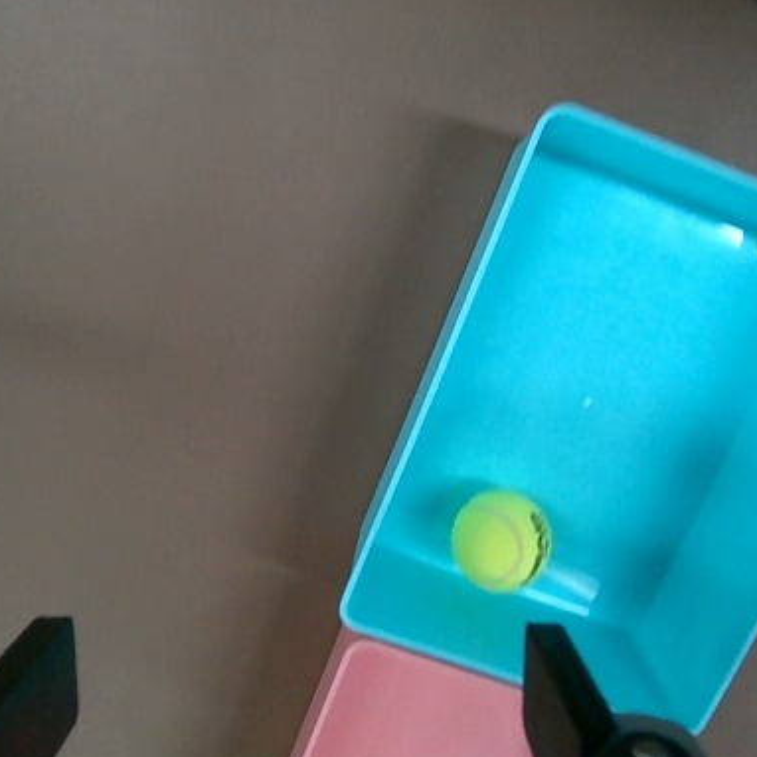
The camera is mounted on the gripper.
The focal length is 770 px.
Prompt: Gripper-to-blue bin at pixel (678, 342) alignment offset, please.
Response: right 232mm, then up 31mm

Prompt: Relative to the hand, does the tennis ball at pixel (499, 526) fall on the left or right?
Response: right

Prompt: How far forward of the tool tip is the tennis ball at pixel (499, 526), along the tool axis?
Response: 321mm

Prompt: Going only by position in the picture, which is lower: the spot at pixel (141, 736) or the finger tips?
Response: the spot at pixel (141, 736)

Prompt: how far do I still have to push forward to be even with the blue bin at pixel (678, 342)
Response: 355mm

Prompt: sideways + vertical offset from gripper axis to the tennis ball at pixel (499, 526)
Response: right 106mm, then down 85mm

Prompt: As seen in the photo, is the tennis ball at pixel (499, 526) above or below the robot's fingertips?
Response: above

